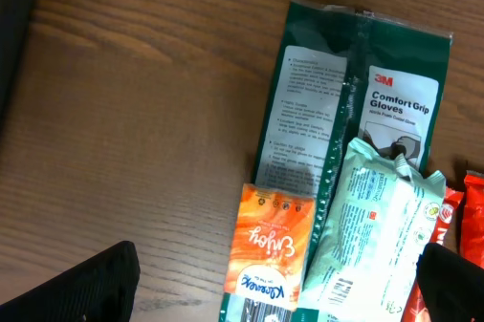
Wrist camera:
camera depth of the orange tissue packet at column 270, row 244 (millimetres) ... 203
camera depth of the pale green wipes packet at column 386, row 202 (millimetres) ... 215
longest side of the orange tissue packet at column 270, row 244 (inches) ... 2.9
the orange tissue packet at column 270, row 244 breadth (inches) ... 2.0
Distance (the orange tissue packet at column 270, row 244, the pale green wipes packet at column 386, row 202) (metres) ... 0.085
